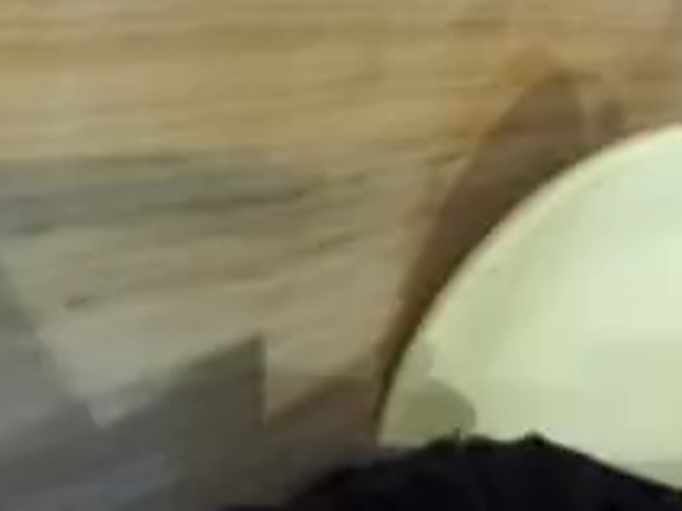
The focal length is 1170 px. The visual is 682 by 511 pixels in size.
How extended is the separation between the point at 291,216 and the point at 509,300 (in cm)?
6.0

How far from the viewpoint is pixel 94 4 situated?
0.397 feet

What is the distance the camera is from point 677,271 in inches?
8.58

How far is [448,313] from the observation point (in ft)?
0.66

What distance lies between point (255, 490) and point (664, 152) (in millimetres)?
91

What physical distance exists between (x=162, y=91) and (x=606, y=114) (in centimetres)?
13.1

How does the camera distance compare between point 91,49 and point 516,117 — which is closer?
point 91,49

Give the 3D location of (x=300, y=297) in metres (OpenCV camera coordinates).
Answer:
(-0.006, 0.006, 0.168)

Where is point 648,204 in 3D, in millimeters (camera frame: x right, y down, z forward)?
(51, -8, 210)

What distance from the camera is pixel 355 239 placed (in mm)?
176

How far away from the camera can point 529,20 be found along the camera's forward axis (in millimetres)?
205

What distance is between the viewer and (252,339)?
0.16 m

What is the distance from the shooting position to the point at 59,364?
0.13m

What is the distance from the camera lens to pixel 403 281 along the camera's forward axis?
19.5cm

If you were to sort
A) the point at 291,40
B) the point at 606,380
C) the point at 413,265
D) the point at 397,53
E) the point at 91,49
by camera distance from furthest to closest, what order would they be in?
the point at 606,380, the point at 413,265, the point at 397,53, the point at 291,40, the point at 91,49

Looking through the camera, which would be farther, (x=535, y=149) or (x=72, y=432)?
(x=535, y=149)

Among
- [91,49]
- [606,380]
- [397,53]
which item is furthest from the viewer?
[606,380]

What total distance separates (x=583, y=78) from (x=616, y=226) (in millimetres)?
34

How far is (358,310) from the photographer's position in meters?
0.18

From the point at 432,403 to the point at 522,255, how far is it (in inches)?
1.16

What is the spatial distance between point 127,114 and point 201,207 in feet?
0.06

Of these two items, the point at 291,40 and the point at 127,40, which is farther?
the point at 291,40

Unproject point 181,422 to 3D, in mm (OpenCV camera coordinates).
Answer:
(-21, 22, 151)
